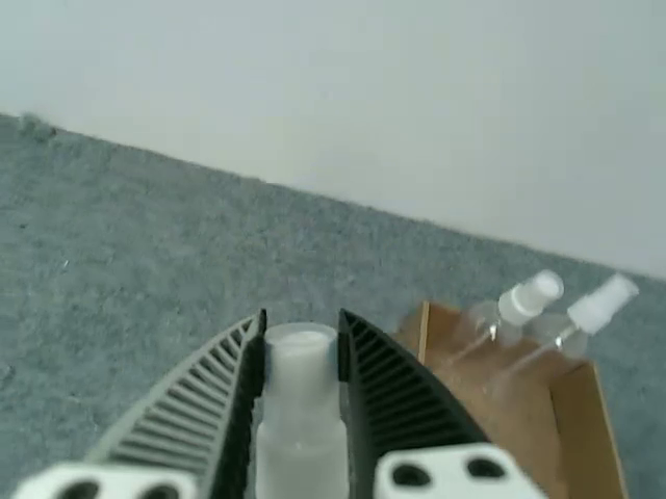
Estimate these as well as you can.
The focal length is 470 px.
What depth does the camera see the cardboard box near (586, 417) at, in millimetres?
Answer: Somewhere near 420 millimetres.
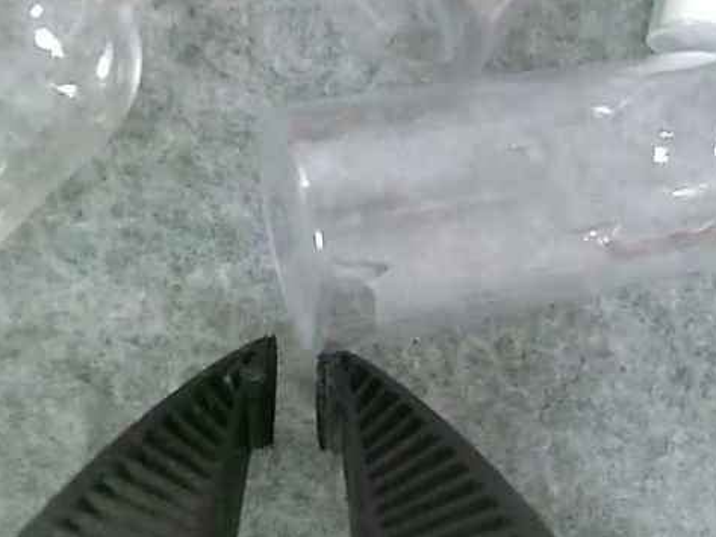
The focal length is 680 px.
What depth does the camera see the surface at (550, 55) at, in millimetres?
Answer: Somewhere near 149 millimetres.
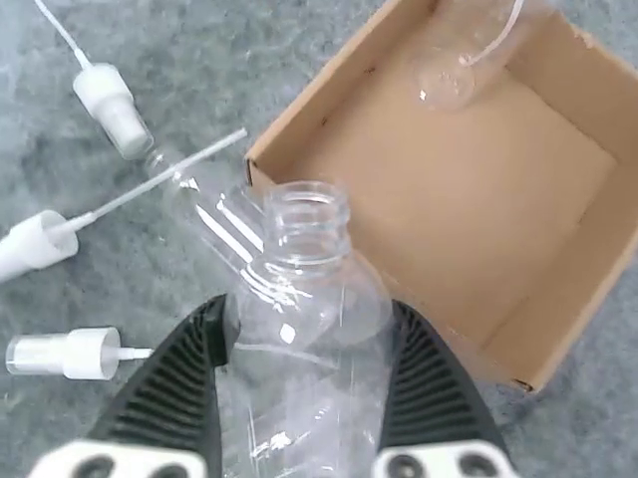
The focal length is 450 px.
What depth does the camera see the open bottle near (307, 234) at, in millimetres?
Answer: Somewhere near 118 millimetres.
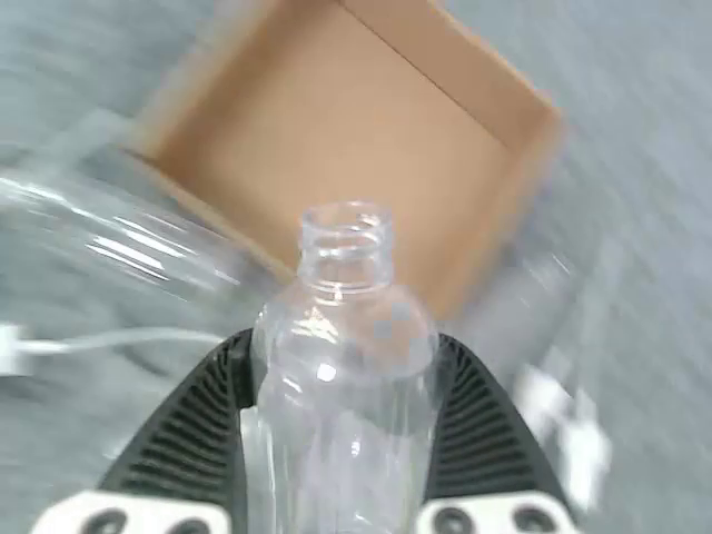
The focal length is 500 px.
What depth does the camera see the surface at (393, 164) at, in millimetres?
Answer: Somewhere near 364 millimetres.
